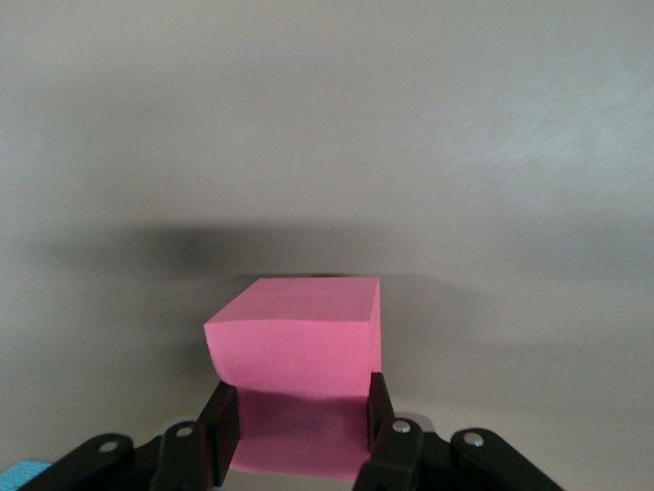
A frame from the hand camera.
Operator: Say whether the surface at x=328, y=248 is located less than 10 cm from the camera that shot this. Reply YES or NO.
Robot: NO
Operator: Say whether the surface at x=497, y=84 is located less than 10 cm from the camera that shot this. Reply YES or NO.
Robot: NO
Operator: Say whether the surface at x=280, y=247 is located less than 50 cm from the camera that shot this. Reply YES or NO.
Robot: YES
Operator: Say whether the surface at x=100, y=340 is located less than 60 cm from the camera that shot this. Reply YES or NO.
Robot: YES
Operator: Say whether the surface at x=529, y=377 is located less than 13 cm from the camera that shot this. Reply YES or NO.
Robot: NO
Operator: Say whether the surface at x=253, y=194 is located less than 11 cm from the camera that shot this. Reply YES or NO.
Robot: NO
